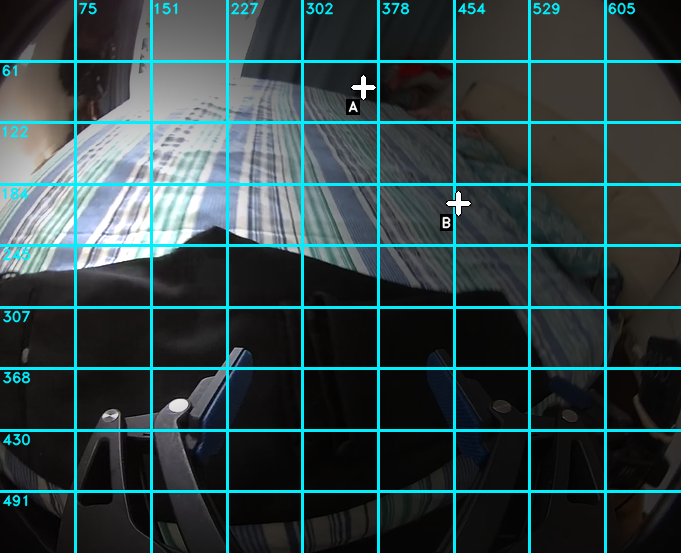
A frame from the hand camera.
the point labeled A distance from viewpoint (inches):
73.5
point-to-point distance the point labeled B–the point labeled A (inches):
76.1
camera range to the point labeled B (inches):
25.9
